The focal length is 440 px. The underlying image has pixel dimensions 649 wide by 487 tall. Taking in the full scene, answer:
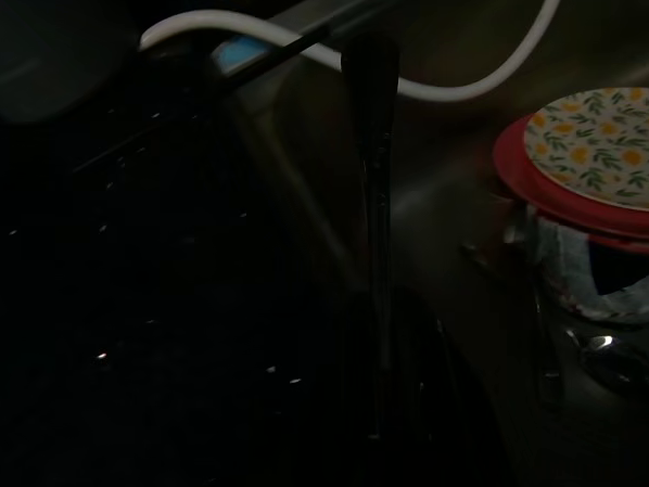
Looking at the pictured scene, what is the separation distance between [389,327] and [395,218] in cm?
31.0

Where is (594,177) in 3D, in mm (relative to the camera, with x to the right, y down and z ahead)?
(217, -53, 348)

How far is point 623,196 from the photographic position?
0.329 m

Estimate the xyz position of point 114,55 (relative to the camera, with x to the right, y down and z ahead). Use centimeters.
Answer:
(-12.7, -11.3, 26.9)

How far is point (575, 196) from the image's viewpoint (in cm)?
33.9

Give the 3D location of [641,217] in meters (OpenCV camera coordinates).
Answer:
(0.230, -0.019, 0.312)

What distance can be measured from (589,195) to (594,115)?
0.113m

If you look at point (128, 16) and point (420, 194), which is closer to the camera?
point (128, 16)

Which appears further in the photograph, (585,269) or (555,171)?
(555,171)

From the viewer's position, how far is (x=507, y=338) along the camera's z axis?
1.052ft

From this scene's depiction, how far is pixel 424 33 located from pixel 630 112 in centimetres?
21.5

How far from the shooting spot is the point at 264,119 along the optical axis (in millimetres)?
257

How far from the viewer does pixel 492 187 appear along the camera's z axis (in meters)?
0.396

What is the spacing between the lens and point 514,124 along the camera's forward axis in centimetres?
40.6

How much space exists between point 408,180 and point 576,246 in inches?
6.48

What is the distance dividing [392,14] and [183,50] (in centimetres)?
14.6

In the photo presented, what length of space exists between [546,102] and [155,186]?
378 mm

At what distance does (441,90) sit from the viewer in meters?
0.339

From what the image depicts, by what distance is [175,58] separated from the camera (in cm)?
27.5

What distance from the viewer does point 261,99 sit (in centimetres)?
26.7
